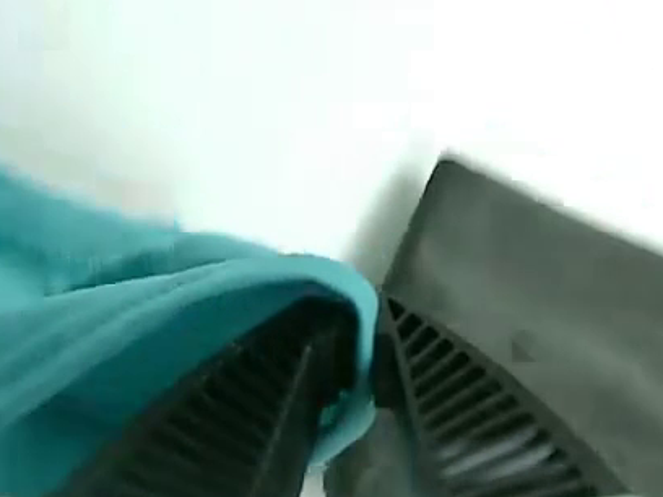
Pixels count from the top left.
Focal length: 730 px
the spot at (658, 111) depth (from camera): 13.8 inches
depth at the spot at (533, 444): 3.6 inches
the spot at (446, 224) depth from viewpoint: 11.2 inches
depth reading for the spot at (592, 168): 13.2 inches
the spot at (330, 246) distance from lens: 11.9 inches
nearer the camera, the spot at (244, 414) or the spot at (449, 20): The spot at (244, 414)
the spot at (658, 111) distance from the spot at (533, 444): 12.1 inches
